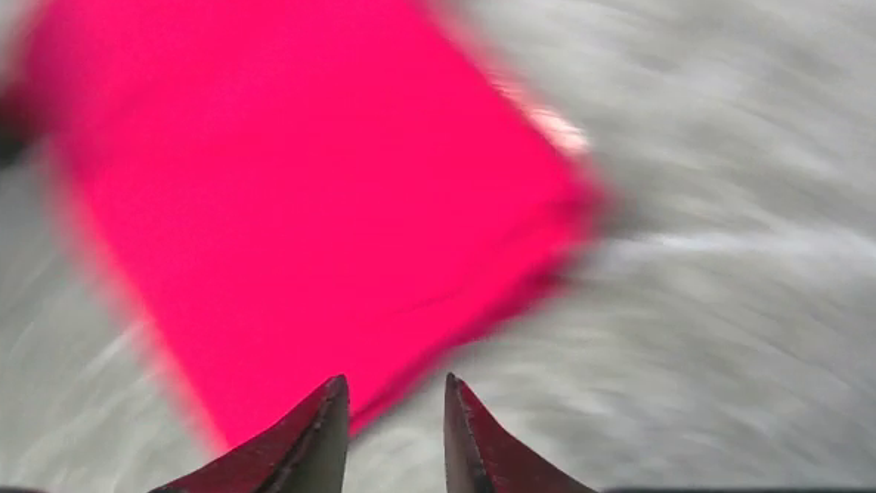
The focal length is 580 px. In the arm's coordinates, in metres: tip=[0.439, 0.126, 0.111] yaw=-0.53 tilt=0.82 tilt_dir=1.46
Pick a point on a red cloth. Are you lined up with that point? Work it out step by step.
Red cloth: pixel (316, 197)
Where the gripper would land if lowered vertically: (499, 331)
Error right in the picture ≈ -0.081 m
Error up in the picture ≈ 0.056 m
Picture right, in the arm's axes = (cos(yaw), sin(yaw)) = (cos(-0.53), sin(-0.53)) = (0.863, -0.506)
Picture up, in the arm's axes = (-sin(yaw), cos(yaw)) = (0.506, 0.863)
Move = error right × picture right + error up × picture up = -0.081 × (0.863, -0.506) + 0.056 × (0.506, 0.863) = (-0.042, 0.089) m
New position = tip + move = (0.439, 0.126) + (-0.042, 0.089) = (0.397, 0.215) m
Length of the move = √((-0.042)² + 0.089²) = 0.098 m
Lined up (within 0.02 m)? 0.098 ≥ 0.02, so no
